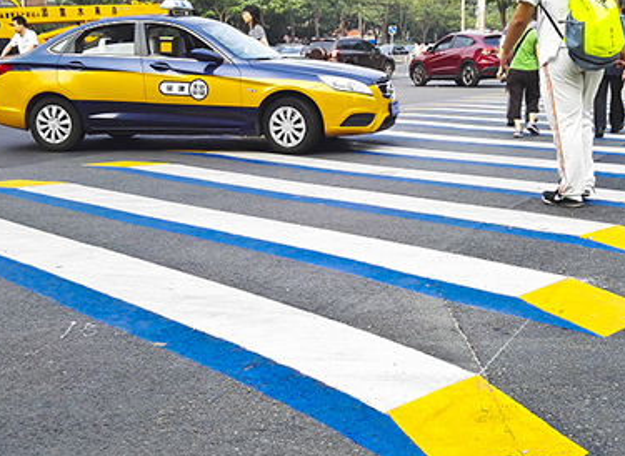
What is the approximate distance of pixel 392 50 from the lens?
72530 millimetres

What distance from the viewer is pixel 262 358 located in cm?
375

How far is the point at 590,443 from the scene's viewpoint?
2990mm

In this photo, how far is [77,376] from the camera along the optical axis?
142 inches

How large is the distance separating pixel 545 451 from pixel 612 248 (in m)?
2.90

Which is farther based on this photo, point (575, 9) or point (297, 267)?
point (575, 9)

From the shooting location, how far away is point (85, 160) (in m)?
9.94

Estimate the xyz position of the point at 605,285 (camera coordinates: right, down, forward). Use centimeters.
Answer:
(159, 31, 480)

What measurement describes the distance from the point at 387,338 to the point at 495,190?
3.98m

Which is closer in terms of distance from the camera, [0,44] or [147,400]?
[147,400]

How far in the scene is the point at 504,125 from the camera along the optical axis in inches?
531

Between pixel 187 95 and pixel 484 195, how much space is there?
13.8 feet

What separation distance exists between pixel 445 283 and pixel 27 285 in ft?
7.48

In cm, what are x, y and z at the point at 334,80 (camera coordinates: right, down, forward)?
(25, -167, 992)

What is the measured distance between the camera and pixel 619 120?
11941 mm

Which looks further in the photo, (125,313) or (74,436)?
(125,313)

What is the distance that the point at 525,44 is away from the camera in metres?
11.4

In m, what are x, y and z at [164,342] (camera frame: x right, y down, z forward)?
(-0.66, 0.50, 3.95)

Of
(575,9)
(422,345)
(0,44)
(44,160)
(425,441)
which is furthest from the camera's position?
(0,44)

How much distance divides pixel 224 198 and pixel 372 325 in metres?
3.49

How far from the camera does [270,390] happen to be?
3.43 meters

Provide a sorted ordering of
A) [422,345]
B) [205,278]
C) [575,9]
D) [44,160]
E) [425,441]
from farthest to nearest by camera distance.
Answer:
[44,160], [575,9], [205,278], [422,345], [425,441]

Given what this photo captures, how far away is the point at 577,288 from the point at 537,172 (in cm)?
412
